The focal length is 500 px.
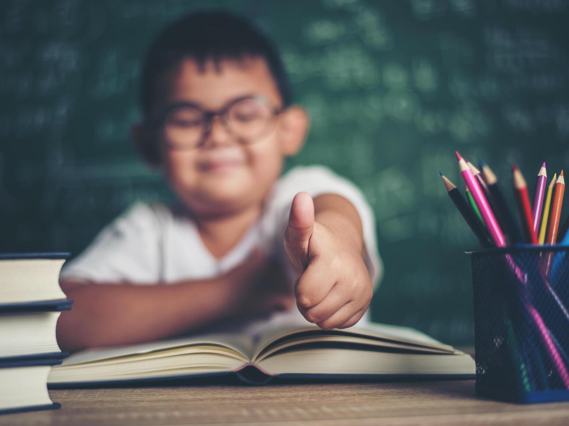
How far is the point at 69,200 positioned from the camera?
200 cm

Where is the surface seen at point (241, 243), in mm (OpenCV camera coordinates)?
(-107, 76, 1263)

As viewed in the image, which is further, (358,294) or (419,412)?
(358,294)

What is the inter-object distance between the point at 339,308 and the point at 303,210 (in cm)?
12

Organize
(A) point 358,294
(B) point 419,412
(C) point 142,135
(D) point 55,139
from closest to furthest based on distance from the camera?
(B) point 419,412 → (A) point 358,294 → (C) point 142,135 → (D) point 55,139

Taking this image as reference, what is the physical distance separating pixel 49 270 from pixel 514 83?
209cm

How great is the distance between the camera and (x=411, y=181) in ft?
6.71

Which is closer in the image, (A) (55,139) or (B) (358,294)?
(B) (358,294)

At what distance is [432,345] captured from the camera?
58cm

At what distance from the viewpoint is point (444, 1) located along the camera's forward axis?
2085mm

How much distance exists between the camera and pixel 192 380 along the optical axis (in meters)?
0.59

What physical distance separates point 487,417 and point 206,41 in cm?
112

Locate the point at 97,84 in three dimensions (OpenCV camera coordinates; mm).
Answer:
(-759, -521, 2039)

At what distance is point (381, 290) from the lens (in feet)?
6.49

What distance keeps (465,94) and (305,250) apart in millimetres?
1844

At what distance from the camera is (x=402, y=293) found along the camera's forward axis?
198cm

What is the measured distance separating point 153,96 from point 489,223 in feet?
3.36

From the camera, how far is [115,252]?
3.98 feet

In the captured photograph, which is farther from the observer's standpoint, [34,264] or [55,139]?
[55,139]

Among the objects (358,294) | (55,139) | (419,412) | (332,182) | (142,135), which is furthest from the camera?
(55,139)

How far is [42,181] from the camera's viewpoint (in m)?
2.00

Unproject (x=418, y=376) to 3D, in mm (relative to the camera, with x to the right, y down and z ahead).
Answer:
(149, 183, 566)

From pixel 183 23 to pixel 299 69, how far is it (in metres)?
0.72
